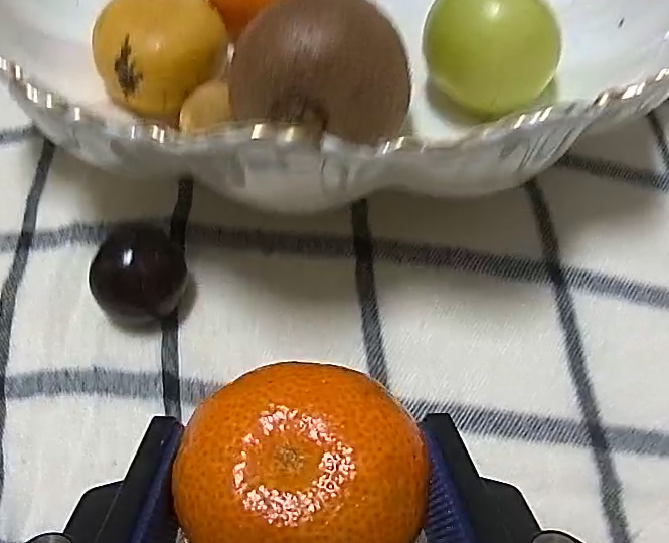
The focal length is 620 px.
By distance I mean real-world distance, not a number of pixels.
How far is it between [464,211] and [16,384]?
15.4 centimetres

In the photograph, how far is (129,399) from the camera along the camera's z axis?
16.9 cm

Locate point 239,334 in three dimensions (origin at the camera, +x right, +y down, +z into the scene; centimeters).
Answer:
(-2.8, 1.9, 18.1)

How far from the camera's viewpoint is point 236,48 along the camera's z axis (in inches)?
6.91

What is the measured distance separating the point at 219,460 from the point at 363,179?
0.079 meters

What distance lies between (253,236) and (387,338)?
5.5 centimetres

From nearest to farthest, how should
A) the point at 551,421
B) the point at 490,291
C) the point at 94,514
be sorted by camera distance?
the point at 94,514
the point at 551,421
the point at 490,291

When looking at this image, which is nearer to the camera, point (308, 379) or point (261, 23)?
point (308, 379)

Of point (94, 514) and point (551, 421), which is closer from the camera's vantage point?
point (94, 514)

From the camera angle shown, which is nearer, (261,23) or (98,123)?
(98,123)

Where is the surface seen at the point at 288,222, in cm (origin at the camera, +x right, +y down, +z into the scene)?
(-1.5, -1.6, 20.2)

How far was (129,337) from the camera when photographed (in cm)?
18.0

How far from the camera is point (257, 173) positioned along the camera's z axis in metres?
0.144

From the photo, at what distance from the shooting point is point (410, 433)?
102 mm

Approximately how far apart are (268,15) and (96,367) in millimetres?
117

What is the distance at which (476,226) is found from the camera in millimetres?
201

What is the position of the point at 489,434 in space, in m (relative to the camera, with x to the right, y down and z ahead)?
(0.043, 0.045, 0.163)

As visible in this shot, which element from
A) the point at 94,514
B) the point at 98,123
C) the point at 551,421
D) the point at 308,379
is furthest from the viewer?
the point at 551,421

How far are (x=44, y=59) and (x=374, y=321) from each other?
0.491 ft

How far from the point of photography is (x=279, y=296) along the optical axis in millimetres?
188

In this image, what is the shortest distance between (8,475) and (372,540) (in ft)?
0.395

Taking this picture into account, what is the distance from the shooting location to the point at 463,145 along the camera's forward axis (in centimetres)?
13.4

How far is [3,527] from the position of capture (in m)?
0.146
